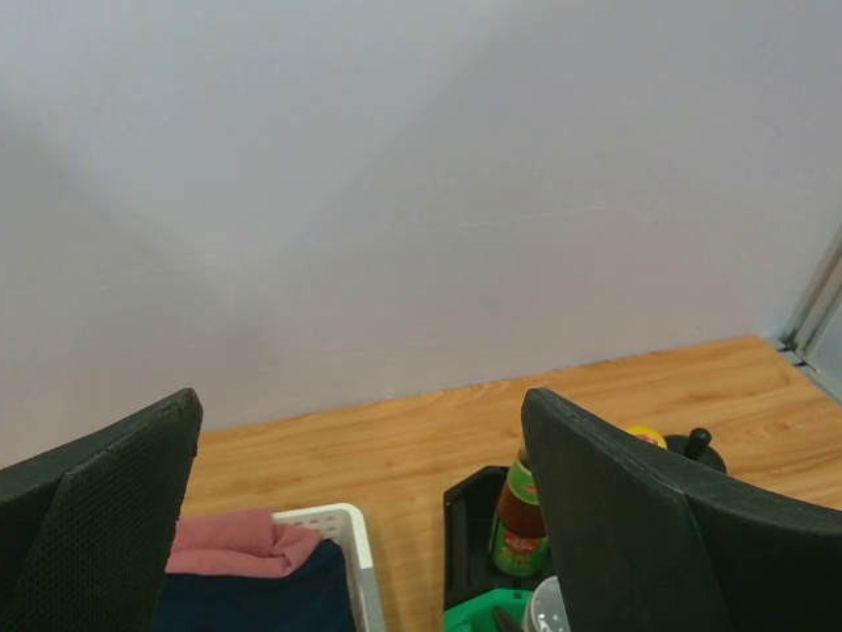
> right shift needed to reach the pink cloth seen at 234,543?
no
> right shift needed to reach the navy cloth seen at 296,602?
no
> right shift needed to reach the white basket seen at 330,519?
no
> How much further along its pointing direction must the tool tip go to reach the level of the white basket, in inches? Just the number.
4.4
